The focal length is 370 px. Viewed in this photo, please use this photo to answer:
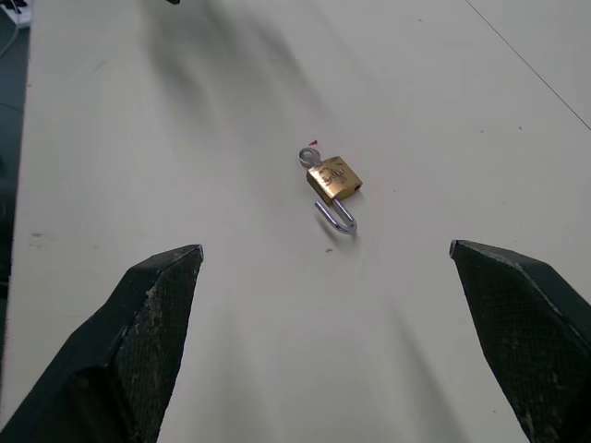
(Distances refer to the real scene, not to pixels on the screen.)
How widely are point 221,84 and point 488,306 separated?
21.7 centimetres

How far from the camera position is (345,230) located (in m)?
0.199

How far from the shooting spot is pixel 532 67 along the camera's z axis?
307 millimetres

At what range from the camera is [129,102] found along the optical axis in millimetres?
226

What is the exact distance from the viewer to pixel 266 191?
0.205 metres

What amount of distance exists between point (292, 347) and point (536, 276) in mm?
112

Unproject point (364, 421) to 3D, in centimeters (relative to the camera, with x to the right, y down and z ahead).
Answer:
(3.1, 8.4, 15.1)

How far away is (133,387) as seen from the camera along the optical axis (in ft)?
0.203

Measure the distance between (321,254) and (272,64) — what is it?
15.4 cm

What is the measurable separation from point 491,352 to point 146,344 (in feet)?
0.245

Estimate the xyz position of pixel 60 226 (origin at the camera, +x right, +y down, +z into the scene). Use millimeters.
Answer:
(-115, 3, 180)

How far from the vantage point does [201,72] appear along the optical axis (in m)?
0.249

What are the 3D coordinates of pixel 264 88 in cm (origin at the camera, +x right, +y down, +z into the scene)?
(-1.8, -9.1, 24.9)

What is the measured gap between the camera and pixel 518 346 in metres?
0.073

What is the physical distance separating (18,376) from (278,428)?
10.6cm

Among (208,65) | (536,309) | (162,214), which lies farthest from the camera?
(208,65)

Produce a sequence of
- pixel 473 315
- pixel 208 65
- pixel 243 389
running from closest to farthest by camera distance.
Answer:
pixel 473 315 → pixel 243 389 → pixel 208 65

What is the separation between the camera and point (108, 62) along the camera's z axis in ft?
0.793

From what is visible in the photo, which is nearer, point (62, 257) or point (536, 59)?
point (62, 257)

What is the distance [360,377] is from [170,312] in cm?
11.1

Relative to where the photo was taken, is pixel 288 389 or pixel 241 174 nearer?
pixel 288 389

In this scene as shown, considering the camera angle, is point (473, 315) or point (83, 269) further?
point (83, 269)

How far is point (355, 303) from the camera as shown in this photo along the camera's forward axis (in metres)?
0.178
